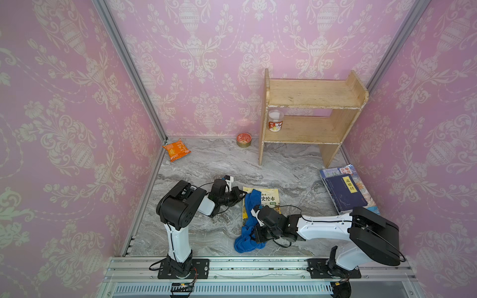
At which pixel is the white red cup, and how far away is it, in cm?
(275, 116), 94.9 cm
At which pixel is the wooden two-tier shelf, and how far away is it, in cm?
(351, 94), 81.0 cm
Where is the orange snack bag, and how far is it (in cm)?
(176, 150), 111.5 cm
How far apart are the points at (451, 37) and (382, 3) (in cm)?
27.1
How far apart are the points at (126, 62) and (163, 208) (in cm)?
75.7
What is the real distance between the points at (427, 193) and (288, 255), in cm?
57.9
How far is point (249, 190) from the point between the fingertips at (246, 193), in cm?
2.0
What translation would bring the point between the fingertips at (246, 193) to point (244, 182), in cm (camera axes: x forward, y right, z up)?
5.4, -1.0, 5.0
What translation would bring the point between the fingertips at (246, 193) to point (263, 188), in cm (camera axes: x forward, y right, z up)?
2.7, 8.9, 1.9
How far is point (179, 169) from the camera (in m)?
1.075
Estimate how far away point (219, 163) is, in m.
1.100
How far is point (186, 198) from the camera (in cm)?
54.0
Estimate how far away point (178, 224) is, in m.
0.506
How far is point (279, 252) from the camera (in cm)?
78.3
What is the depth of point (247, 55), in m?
0.872
